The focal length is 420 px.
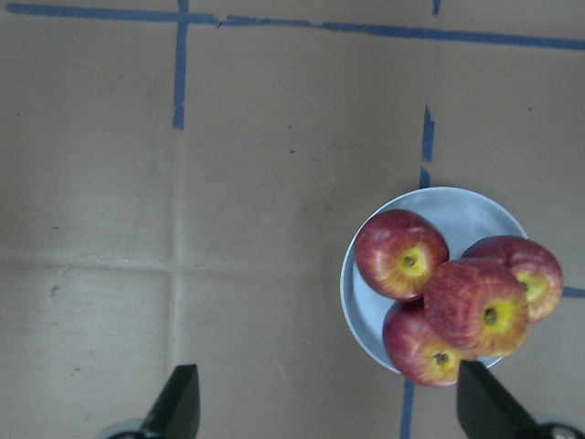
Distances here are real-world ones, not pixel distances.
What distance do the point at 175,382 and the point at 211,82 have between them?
31.8cm

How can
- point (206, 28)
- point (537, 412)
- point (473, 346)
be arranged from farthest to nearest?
point (537, 412)
point (206, 28)
point (473, 346)

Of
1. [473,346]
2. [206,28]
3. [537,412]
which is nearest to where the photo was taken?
[473,346]

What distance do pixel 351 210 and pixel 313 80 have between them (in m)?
0.13

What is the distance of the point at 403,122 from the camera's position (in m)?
0.40

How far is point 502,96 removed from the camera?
393mm

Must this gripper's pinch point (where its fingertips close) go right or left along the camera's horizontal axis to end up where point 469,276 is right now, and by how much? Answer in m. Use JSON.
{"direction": "right", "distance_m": 0.105}

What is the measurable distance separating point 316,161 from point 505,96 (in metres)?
0.18

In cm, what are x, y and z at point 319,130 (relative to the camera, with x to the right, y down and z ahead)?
(2.0, -8.1, 39.6)

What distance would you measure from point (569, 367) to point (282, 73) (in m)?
0.40

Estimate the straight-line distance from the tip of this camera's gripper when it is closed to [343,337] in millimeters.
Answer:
260

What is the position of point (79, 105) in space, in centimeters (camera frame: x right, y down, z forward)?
(-20.4, -10.4, 39.4)

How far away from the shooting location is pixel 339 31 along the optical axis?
389mm

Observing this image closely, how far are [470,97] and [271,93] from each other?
0.609ft

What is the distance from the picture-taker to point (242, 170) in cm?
39.8

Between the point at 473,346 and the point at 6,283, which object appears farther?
the point at 6,283

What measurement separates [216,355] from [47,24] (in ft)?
1.14

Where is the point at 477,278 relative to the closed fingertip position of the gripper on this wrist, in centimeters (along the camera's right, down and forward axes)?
(11.0, -1.8, 12.5)

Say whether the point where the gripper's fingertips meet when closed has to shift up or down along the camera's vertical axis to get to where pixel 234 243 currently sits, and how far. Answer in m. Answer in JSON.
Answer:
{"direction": "up", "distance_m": 0.034}

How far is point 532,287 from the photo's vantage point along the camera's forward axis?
1.112 ft

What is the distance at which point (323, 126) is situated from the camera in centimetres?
39.5

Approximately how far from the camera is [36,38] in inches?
15.32

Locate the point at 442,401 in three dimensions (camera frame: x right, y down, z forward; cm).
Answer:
(14.3, 18.3, 41.6)

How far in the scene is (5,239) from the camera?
40.2 cm

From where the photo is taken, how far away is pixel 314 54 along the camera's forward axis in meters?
0.39

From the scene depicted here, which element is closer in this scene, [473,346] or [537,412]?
[473,346]
